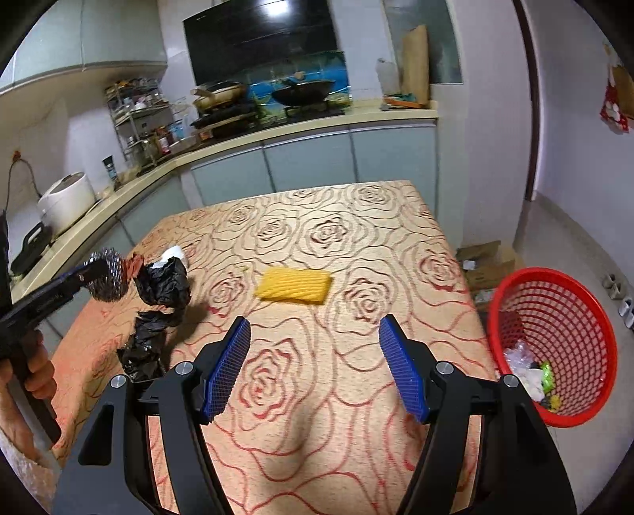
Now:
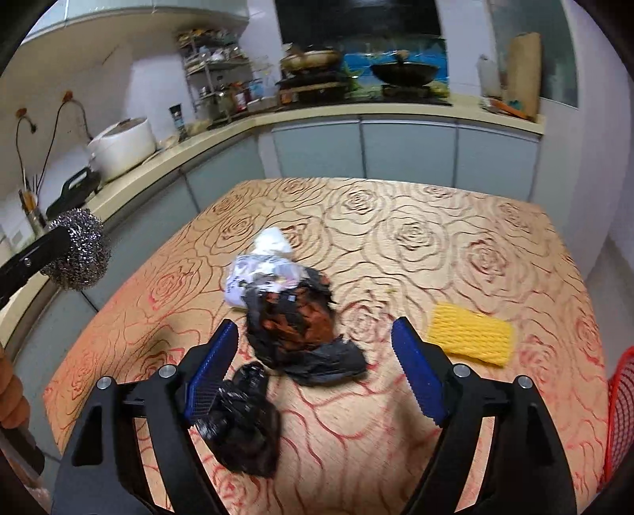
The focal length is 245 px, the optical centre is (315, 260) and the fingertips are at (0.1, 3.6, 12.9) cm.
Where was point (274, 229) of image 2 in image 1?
[177, 247]
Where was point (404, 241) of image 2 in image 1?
[263, 235]
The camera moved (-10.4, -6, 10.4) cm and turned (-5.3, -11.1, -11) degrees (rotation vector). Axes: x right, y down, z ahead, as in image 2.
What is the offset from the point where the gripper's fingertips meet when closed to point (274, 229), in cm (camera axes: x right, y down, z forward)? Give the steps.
In image 1: (177, 247)
Lens distortion: too large to triangulate
Depth ≈ 30.3 cm
Right of the camera = (x - centre x) · depth / focal length = (274 - 315) · 30.3 / 245 = -5.1 cm
Down from the camera = (y - centre y) · depth / focal length = (229 - 260) · 30.3 / 245 = -3.8 cm
Offset = (right, down, depth) - fingertips = (-5.1, -3.8, 30.3) - (0.1, 3.6, 12.9) = (-5.2, -7.4, 17.4) cm
Would closing now pinch that exact spot? no
